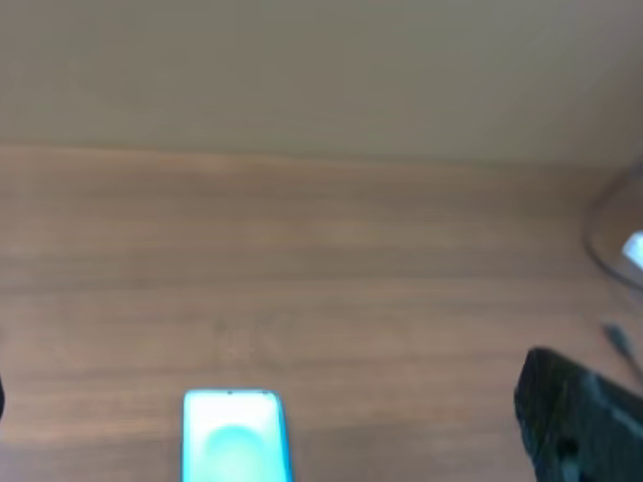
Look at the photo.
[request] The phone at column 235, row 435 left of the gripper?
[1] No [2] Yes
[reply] [2]
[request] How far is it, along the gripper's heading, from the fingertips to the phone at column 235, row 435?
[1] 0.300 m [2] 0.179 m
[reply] [2]
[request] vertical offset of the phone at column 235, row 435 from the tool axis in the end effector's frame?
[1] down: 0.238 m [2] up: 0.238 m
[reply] [1]
